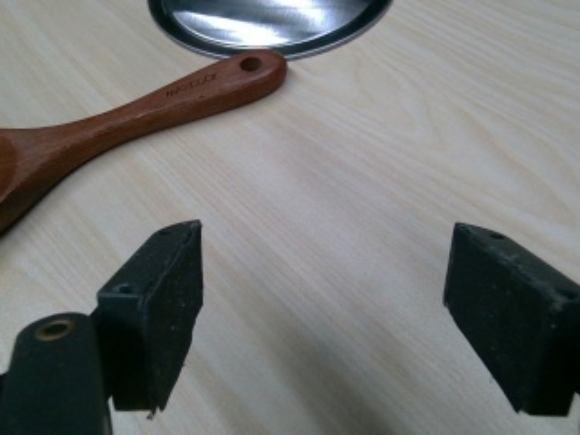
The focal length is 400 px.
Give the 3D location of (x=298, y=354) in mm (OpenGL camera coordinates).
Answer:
(3, -46, -131)

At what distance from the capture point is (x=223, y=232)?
0.155 metres

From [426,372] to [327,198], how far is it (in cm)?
7.3

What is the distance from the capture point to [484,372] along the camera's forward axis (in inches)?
4.94

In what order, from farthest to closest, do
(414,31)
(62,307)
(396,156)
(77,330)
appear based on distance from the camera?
(414,31) → (396,156) → (62,307) → (77,330)

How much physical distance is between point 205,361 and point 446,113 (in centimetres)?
14.6

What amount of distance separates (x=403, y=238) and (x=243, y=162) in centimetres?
7.4

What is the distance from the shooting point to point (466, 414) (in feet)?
0.393

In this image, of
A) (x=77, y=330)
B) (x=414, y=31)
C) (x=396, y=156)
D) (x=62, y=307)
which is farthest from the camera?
(x=414, y=31)

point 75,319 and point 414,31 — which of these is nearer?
point 75,319

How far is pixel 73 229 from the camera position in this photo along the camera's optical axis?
0.524 feet

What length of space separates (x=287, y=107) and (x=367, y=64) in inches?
1.91

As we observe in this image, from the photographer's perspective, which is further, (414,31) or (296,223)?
(414,31)

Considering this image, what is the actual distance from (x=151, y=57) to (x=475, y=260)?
193 mm

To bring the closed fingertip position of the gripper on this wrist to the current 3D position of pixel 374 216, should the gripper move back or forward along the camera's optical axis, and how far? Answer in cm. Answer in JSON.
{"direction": "forward", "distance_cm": 4.3}

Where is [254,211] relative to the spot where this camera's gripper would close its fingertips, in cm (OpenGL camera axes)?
(-2.2, 0.9, -4.7)

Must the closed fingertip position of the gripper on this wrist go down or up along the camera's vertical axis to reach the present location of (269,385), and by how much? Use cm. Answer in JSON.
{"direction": "down", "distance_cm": 4.8}

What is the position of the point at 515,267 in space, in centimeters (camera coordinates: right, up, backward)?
(4.3, -0.9, -7.5)

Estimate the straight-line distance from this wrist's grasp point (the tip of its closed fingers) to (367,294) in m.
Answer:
0.040

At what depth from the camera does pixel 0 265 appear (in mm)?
154

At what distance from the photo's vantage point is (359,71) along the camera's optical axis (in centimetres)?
19.5

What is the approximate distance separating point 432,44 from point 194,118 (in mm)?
127

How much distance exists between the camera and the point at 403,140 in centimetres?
17.3

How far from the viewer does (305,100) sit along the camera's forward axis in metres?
0.187

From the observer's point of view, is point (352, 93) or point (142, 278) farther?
point (352, 93)

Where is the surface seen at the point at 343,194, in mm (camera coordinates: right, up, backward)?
(22, 9, -161)

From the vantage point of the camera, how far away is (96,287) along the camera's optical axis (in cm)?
14.7
